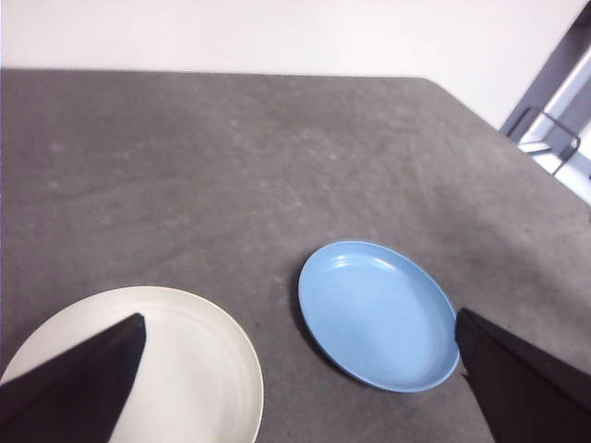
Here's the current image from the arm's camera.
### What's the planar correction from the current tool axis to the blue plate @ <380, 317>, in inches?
3.7 inches right, 8.4 inches down

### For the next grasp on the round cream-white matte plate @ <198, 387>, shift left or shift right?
left

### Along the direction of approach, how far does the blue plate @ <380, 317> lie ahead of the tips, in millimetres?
roughly 325 millimetres

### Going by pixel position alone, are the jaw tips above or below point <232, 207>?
below

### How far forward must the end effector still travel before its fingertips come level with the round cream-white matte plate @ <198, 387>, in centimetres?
roughly 20.0 centimetres

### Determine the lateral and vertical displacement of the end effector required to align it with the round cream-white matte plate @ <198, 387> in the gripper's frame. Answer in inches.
3.8 inches left, 8.0 inches down

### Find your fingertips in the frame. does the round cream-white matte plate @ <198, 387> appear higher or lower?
lower

